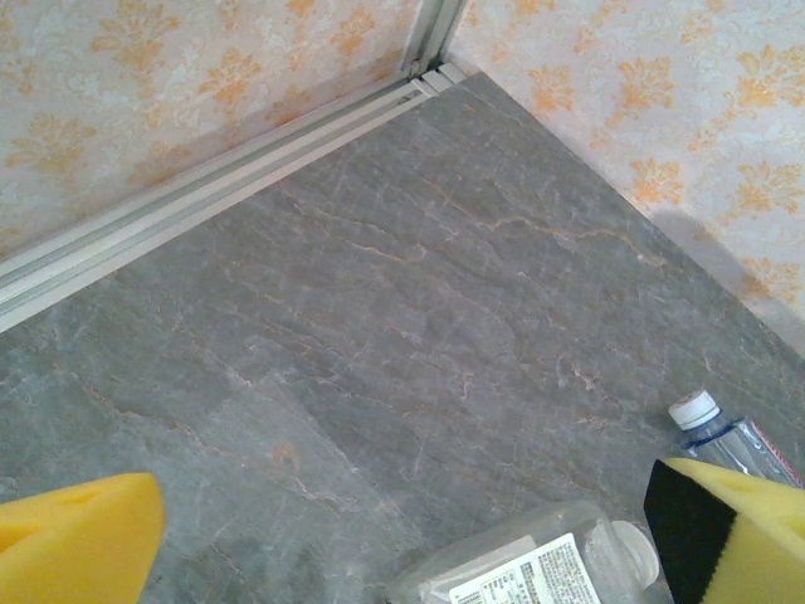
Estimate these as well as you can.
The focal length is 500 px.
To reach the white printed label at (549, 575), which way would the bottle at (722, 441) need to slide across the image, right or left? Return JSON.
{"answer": "left"}

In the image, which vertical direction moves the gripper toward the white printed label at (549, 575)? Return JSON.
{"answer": "down"}

